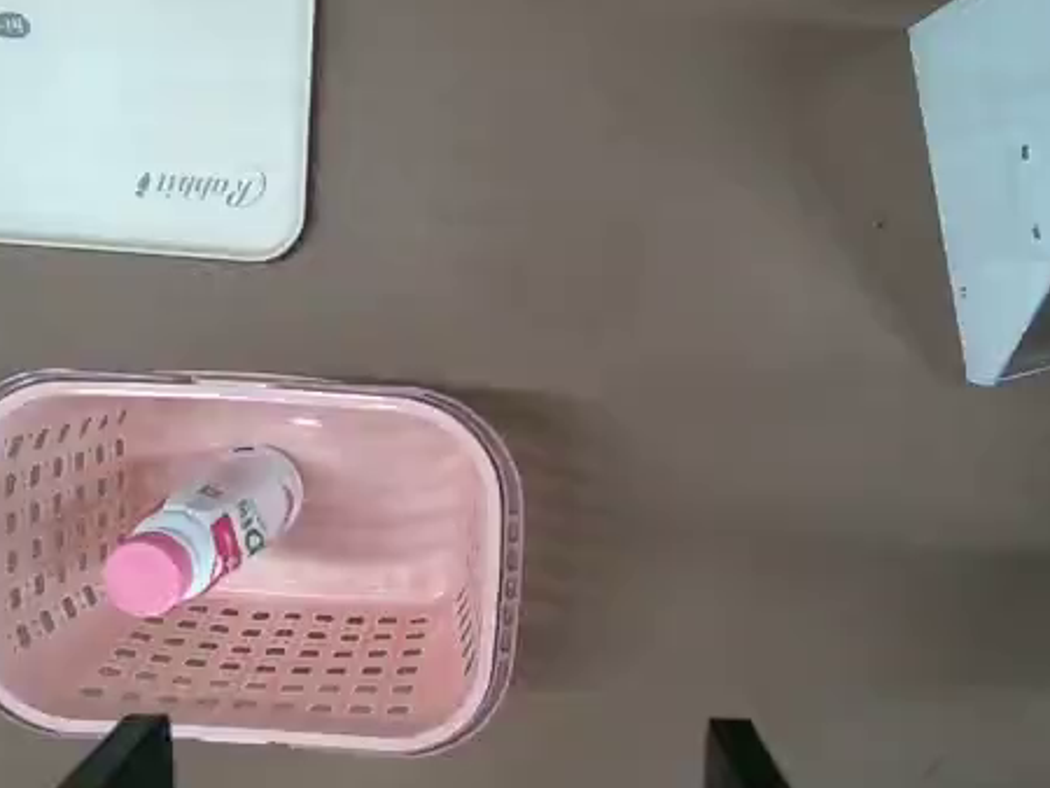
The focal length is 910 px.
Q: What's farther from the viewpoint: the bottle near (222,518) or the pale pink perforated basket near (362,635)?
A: The pale pink perforated basket
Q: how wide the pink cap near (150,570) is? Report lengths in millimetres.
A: About 40 mm
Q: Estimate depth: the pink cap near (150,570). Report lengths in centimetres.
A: About 43.3 cm
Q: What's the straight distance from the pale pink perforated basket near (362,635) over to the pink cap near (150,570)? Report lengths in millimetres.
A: About 202 mm
